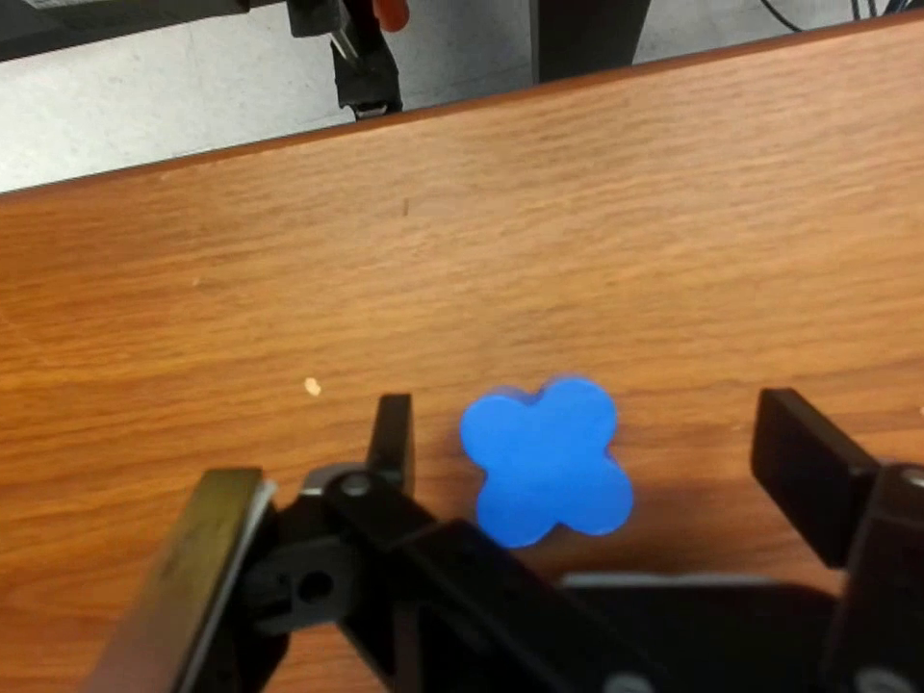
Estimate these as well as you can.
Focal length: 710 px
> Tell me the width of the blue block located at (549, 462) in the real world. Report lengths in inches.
1.2
